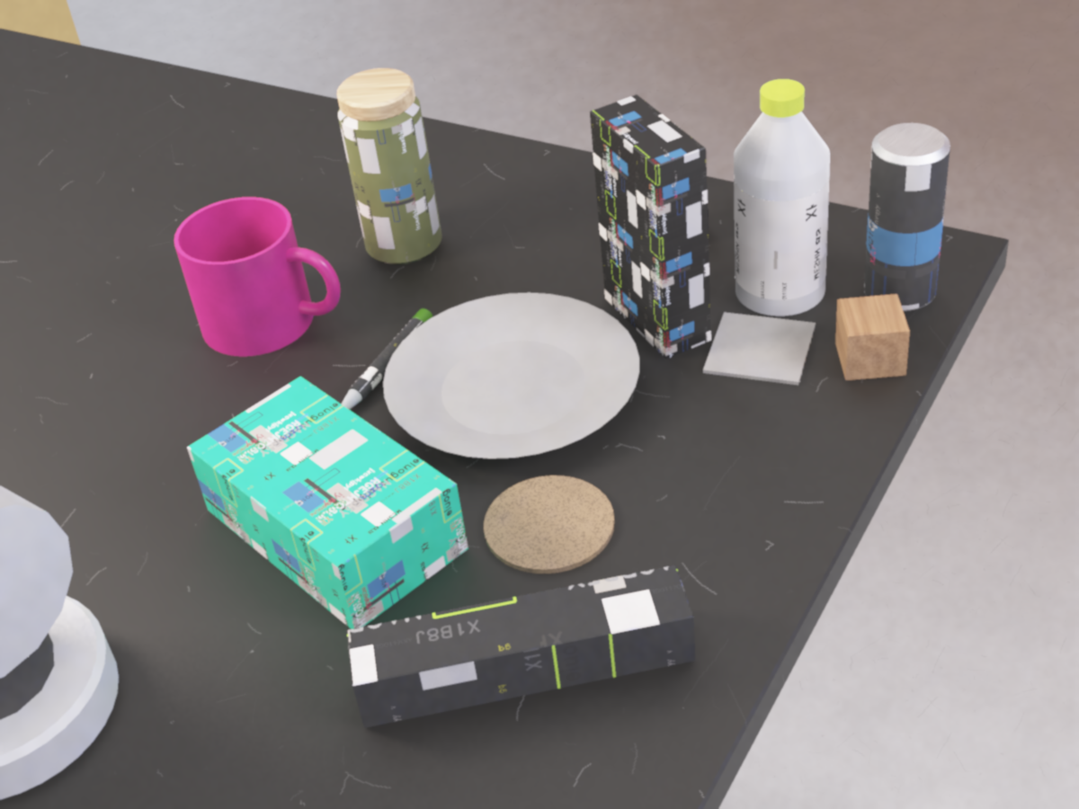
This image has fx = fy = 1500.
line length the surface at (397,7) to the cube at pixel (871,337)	212.4 centimetres
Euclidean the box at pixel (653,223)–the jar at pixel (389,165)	23.8 centimetres
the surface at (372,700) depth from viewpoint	86.0 centimetres
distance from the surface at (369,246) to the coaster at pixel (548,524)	34.9 centimetres
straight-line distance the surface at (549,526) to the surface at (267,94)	67.5 centimetres
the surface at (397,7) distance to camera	296.5 centimetres
